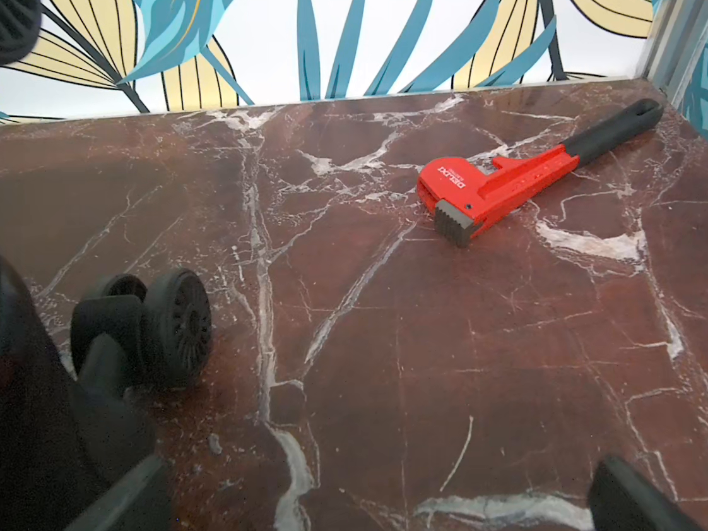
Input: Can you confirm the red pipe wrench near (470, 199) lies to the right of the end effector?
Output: yes
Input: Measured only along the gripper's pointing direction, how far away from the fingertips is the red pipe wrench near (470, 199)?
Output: about 19cm
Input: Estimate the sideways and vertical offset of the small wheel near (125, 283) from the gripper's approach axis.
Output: left by 13cm / down by 3cm
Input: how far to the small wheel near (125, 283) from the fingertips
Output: about 18cm
